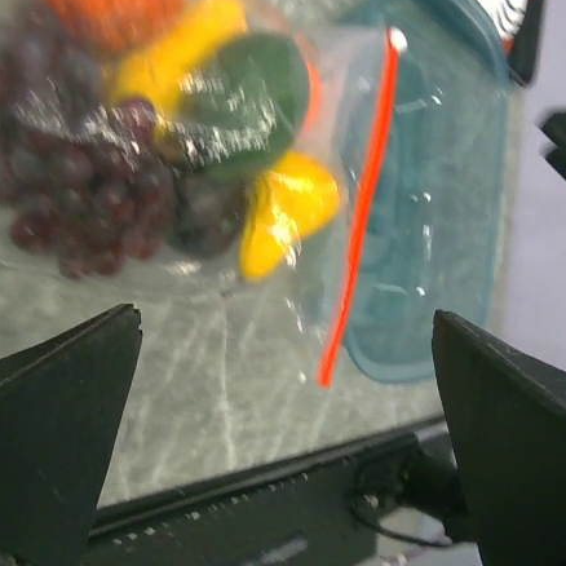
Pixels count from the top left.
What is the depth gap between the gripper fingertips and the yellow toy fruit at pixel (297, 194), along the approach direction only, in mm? roughly 145 millimetres
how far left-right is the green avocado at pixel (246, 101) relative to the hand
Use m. 0.028 metres left
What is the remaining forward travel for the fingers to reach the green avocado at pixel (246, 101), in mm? roughly 158 millimetres
